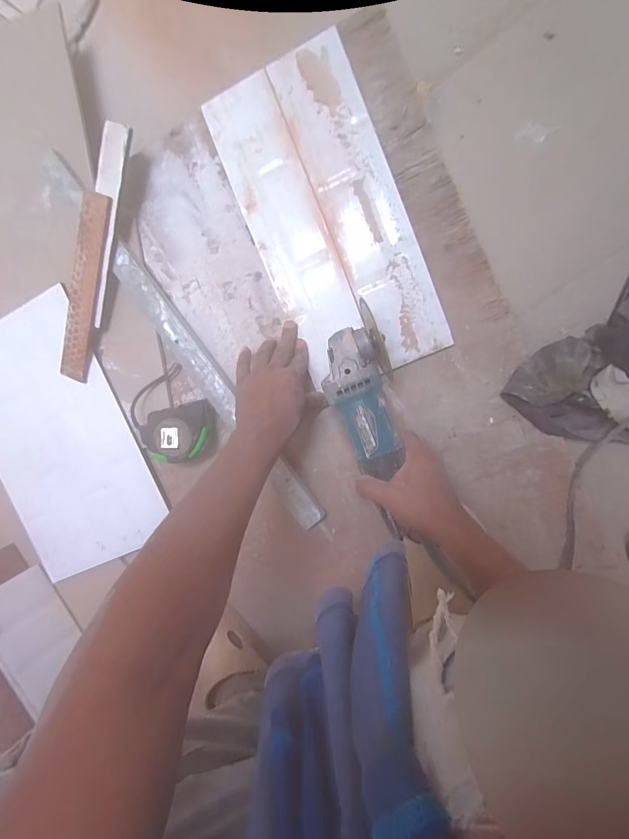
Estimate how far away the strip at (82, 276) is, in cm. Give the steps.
Opposite edges: (97, 193), (73, 379)
True span ~ 25.6 cm
Apparent span = sqrt((97 - 73)**2 + (379 - 193)**2) = 188 px
Focal length ~ 370 px
Distance from the camera = focal length * true span / apparent span = 370 * 25.6 / 188 = 50.4 cm
